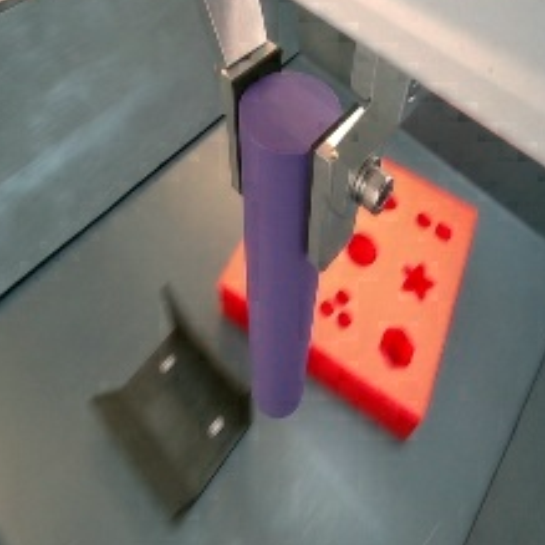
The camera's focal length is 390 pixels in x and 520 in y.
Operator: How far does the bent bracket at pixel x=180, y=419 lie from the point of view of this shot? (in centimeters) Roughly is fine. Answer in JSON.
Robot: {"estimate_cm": 40}
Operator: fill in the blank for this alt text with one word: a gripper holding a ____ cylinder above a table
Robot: purple
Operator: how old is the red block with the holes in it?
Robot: i can't tell its age from a photo.
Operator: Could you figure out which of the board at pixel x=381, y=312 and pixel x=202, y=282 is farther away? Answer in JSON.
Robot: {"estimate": "pixel x=202, y=282"}
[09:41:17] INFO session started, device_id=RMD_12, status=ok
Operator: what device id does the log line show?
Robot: it's RMD_12
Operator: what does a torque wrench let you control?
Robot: how tightly a fastener is turned
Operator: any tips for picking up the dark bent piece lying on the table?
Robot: grip it by opposite edges
